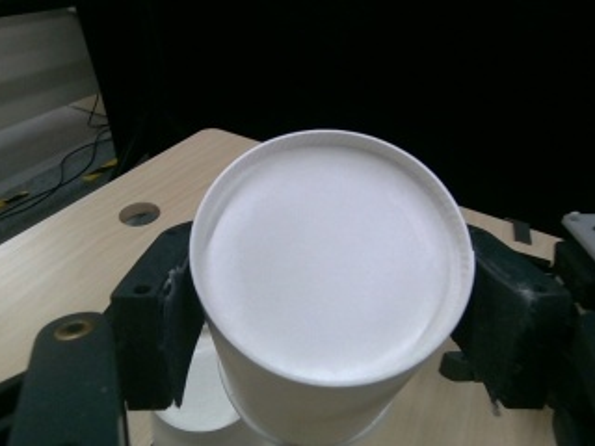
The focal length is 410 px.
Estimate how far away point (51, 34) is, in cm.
151.7
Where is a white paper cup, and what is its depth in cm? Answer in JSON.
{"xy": [333, 255], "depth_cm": 8.5}
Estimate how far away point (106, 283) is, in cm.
41.0
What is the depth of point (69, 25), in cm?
156.3
